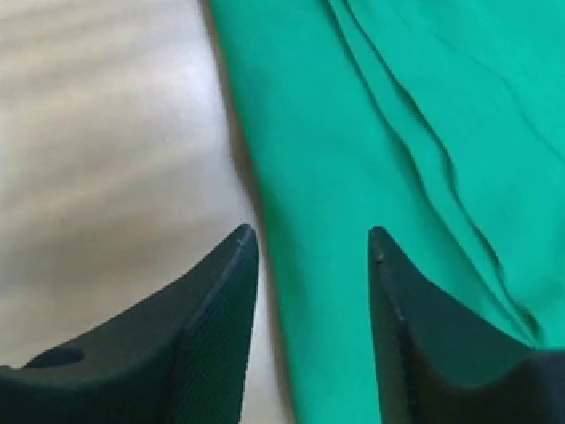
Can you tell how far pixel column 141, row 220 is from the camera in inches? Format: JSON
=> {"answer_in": 7.4}
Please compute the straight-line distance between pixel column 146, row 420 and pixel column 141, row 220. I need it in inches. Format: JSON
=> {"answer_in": 5.0}
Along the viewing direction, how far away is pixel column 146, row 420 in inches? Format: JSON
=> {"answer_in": 2.6}
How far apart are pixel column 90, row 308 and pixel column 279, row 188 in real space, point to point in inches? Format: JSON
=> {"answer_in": 2.6}
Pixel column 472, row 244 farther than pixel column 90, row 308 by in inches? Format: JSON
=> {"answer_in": 1.6}
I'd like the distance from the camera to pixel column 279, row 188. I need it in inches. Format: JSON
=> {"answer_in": 7.8}
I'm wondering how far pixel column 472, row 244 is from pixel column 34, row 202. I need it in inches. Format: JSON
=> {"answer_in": 5.8}
